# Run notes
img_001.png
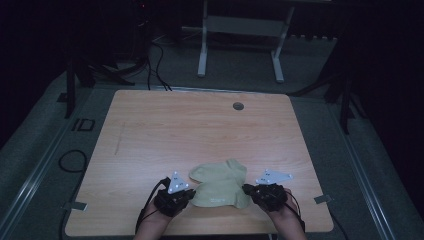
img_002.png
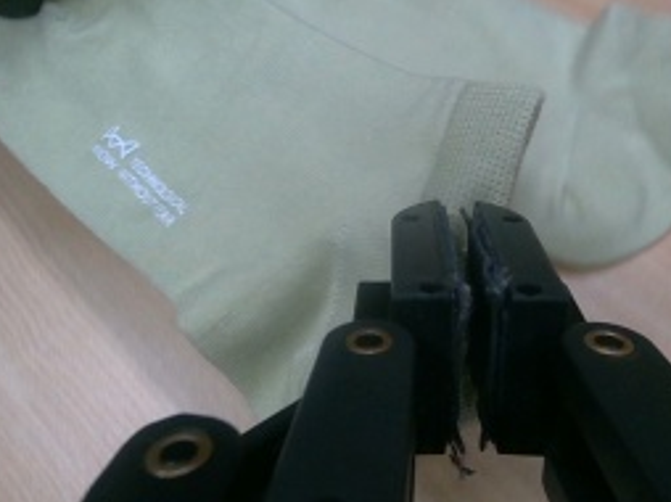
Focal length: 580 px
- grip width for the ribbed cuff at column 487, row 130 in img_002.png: 0.015 metres
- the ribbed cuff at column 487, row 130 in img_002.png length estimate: 0.026 metres
